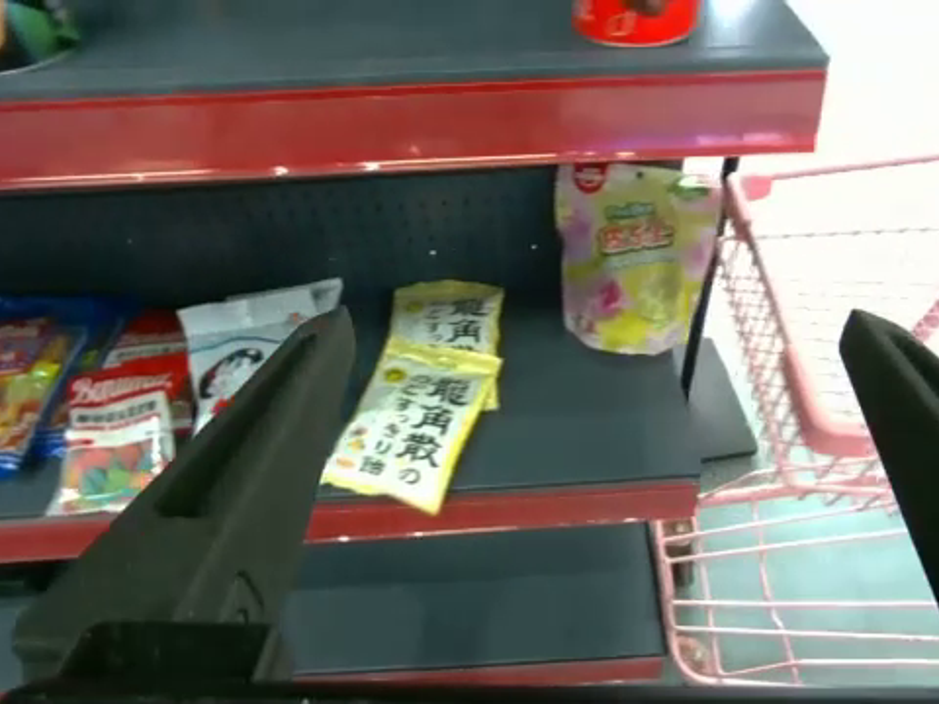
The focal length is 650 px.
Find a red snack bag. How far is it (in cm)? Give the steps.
Location: (120, 433)
Endpoints: (109, 509), (131, 363)
Size in the image = √((131 − 109)² + (509 − 363)²) = 148 px
Physical size ≈ 15.5 cm
Depth = focal length × physical size ÷ size in the image = 650 × 15.5 ÷ 148 = 68.1 cm
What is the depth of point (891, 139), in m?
2.18
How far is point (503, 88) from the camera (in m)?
0.32
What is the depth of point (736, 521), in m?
1.13
